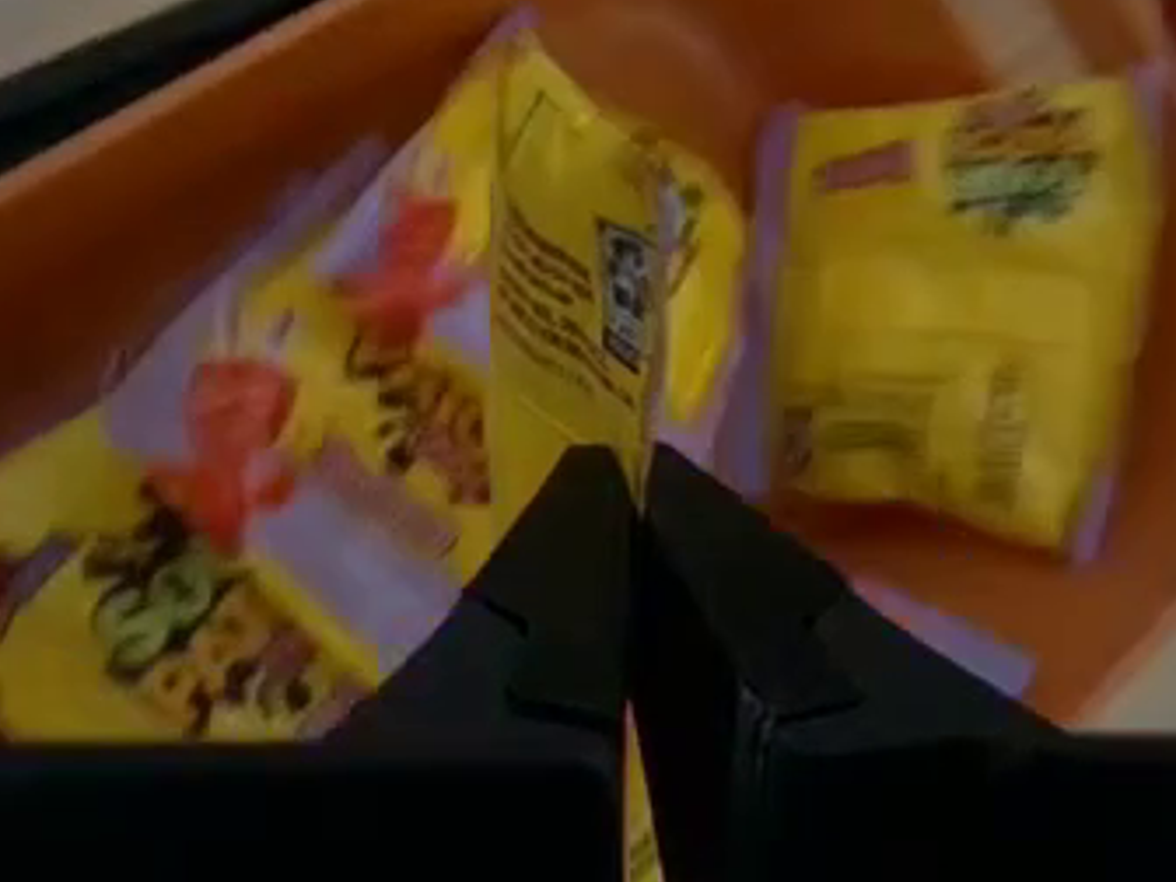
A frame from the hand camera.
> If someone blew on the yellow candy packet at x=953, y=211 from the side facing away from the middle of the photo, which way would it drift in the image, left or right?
left
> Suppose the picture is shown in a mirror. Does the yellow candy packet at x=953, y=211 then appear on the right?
no
